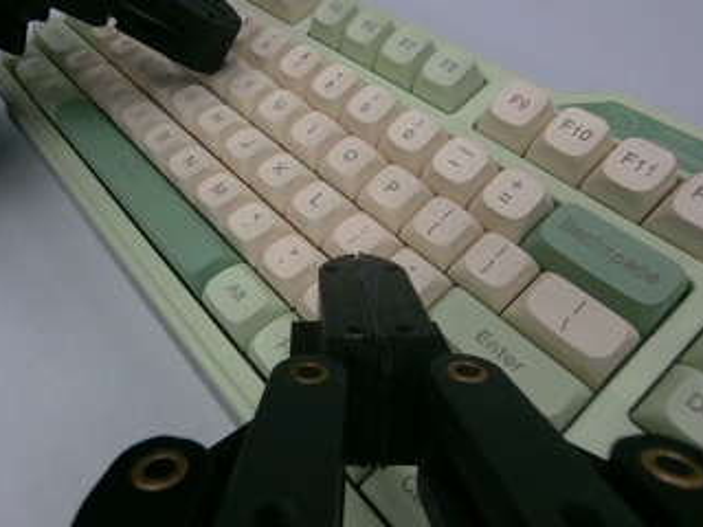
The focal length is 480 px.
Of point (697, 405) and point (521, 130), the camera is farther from point (521, 130).
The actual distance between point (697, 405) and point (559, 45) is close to 17 cm.
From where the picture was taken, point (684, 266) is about 13 cm away.
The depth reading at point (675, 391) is 11 cm.
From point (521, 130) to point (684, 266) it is 6 cm.
